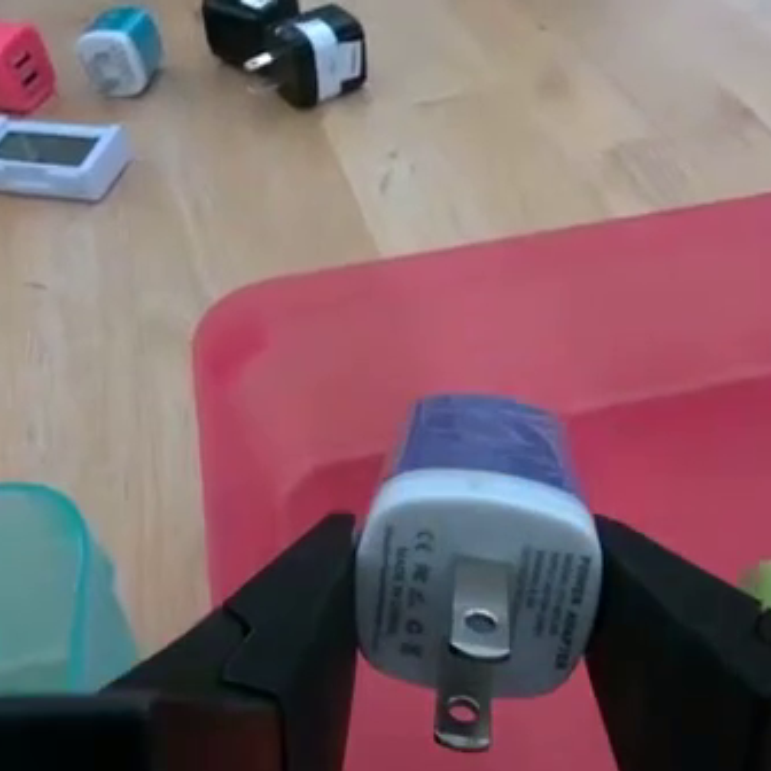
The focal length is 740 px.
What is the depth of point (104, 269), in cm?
28.8
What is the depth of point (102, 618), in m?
0.143
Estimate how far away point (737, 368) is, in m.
0.238
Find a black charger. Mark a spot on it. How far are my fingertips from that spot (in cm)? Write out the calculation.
Where the fingertips would meet: pixel (462, 542), depth ≈ 10.9 cm
Black charger: pixel (308, 60), depth ≈ 33.2 cm
Ahead = object depth - fingertip depth = 33.2 - 10.9 = 22.3 cm
Right of the fingertips ≈ -4.8 cm
Down from the fingertips ≈ -17.9 cm
Distance = √(ahead² + right² + down²) = √(22.3² + (-4.8)² + (-17.9)²) = 29.0 cm
